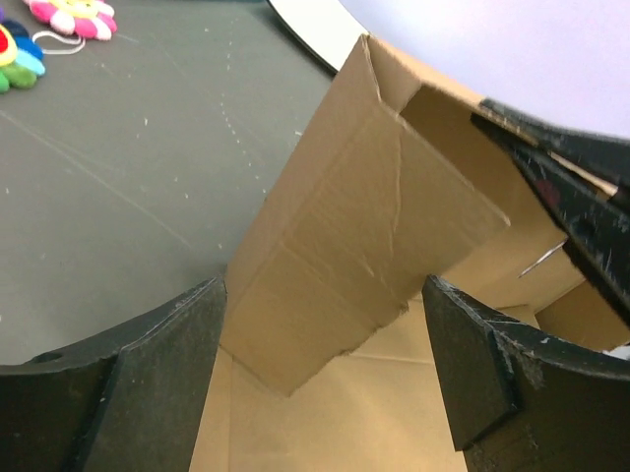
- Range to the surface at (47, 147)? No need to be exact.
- approx. 26 cm
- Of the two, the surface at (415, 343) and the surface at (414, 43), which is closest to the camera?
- the surface at (415, 343)
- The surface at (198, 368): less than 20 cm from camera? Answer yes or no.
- yes
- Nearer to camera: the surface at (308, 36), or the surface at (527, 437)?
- the surface at (527, 437)
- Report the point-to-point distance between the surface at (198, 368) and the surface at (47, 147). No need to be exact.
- approx. 22 cm
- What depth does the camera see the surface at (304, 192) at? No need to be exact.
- approx. 16 cm
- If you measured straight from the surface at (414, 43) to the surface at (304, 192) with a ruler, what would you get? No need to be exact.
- approx. 62 cm
